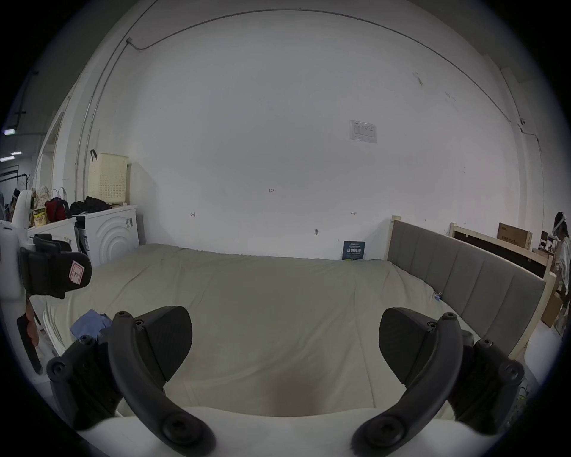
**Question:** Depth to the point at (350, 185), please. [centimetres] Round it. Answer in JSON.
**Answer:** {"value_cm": 116}

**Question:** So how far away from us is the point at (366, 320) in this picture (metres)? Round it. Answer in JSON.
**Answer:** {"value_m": 0.52}

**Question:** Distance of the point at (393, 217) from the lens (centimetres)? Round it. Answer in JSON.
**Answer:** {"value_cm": 113}

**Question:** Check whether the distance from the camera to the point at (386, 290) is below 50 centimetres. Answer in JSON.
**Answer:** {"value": false}

